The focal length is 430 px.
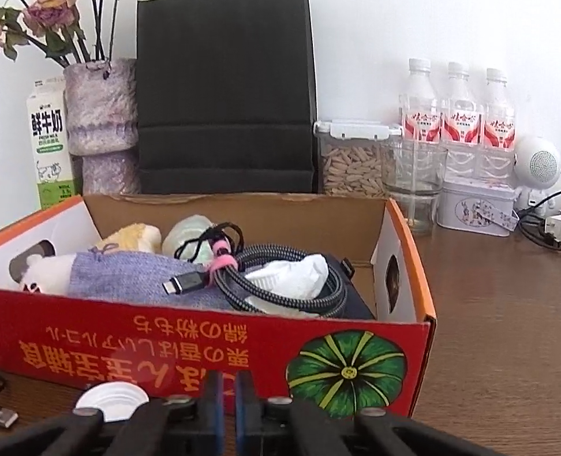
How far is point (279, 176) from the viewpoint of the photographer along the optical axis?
593 millimetres

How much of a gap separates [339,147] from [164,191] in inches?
10.39

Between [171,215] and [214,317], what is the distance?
0.846ft

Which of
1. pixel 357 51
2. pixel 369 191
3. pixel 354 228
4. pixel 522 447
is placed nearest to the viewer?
pixel 522 447

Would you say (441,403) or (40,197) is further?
(40,197)

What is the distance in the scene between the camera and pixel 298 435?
0.256ft

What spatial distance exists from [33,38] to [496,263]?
2.411 ft

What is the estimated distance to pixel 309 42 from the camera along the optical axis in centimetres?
53.9

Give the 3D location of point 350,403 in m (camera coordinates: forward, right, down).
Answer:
(0.207, 0.038, 0.089)

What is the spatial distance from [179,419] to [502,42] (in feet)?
2.359

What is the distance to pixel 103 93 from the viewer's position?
0.594 meters

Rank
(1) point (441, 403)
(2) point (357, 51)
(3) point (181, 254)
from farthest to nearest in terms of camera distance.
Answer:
1. (2) point (357, 51)
2. (3) point (181, 254)
3. (1) point (441, 403)

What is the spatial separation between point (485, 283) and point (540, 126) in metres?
0.392

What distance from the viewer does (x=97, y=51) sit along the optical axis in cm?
57.4

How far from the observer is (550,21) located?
552 mm

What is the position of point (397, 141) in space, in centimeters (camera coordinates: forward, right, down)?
(55.8, 15.9, -11.8)

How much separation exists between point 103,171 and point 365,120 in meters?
0.425

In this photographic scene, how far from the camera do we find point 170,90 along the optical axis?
0.587 metres

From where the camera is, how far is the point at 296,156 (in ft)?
1.905

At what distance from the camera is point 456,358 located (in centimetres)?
27.8

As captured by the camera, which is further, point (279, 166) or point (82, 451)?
point (279, 166)

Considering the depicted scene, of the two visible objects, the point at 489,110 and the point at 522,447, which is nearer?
the point at 522,447

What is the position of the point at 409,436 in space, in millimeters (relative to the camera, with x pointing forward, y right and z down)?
(77, 27, 41)
